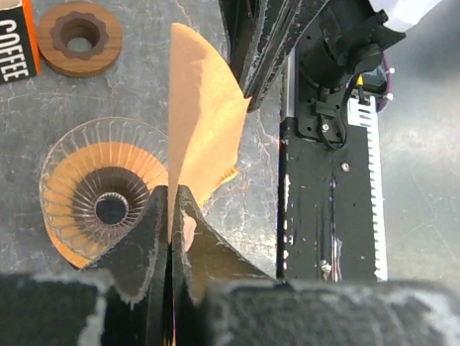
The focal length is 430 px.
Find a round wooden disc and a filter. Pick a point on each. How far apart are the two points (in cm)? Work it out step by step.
Round wooden disc: at (72, 65), depth ≈ 48.8 cm
Filter: at (104, 169), depth ≈ 31.6 cm
Offset across the image ≈ 12.5 cm
Depth offset = 48.8 − 31.6 = 17.2 cm
Straight-line distance = √(offset across the image² + depth offset²) = √(12.5² + 17.2²) = 21.3 cm
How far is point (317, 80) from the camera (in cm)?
54.9
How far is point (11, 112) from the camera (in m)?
0.481
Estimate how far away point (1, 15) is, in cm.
38.1
